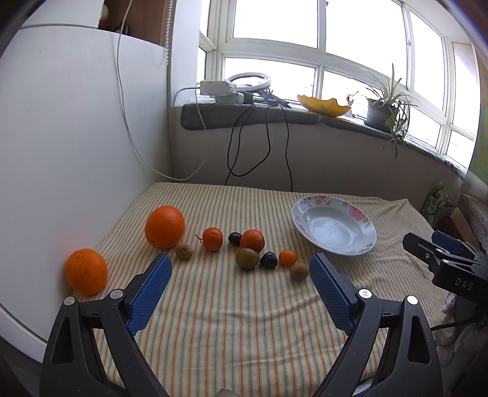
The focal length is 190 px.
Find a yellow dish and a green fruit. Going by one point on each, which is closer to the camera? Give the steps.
Yellow dish: pixel (329, 108), depth ≈ 46.9 cm
Green fruit: pixel (246, 256), depth ≈ 25.5 cm
Compare the depths: 25.5 < 46.9
Closer to the camera: green fruit
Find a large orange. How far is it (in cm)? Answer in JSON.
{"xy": [165, 225], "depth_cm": 26.5}
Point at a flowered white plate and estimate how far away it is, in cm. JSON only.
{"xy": [329, 222], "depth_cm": 35.4}
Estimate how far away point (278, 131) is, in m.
0.51
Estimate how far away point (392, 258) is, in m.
0.26
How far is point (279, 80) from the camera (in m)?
1.06
